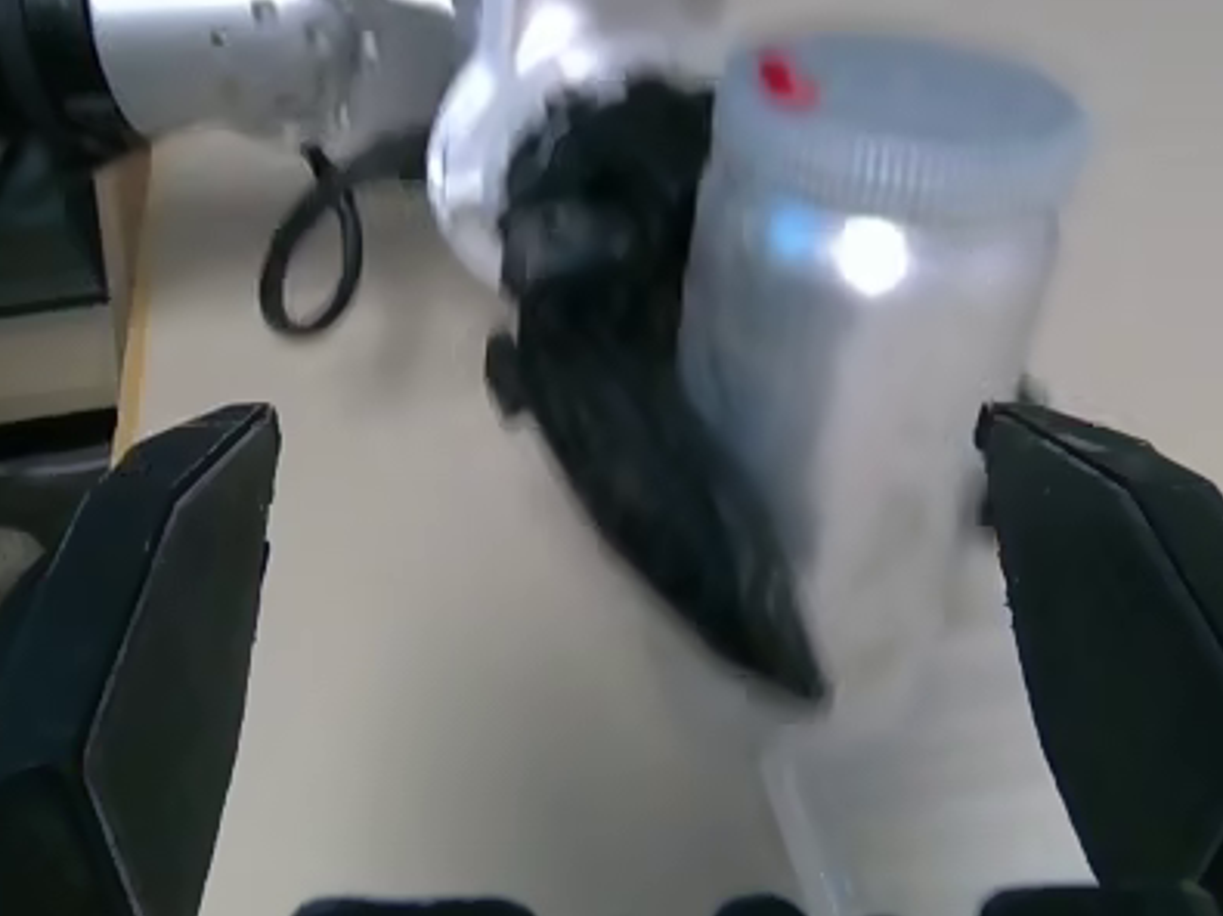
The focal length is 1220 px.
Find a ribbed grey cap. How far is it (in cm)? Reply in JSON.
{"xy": [936, 153], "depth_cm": 15.2}
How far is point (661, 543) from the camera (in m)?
0.18
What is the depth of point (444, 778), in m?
0.27
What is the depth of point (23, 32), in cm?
25.9
